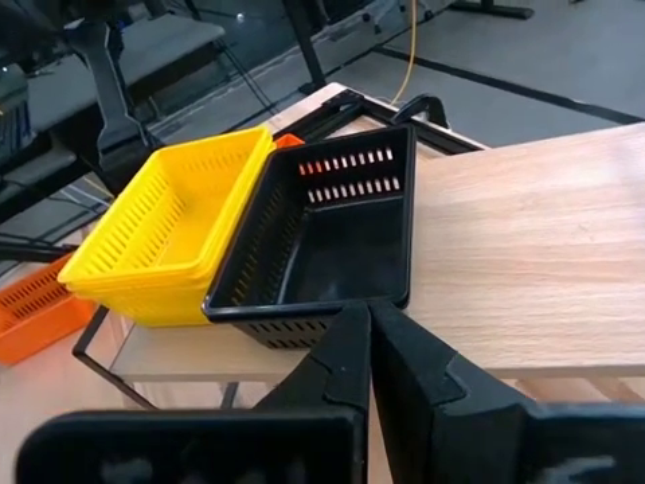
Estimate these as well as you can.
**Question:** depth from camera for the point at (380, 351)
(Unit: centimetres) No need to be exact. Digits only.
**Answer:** 9

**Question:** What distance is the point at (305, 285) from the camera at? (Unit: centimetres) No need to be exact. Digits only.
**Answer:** 31

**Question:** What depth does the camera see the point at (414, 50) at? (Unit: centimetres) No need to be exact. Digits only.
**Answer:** 324

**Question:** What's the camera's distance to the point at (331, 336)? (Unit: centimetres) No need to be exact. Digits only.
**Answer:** 8

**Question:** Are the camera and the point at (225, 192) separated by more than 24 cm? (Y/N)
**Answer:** Y.

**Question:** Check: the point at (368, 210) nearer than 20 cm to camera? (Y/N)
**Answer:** N.

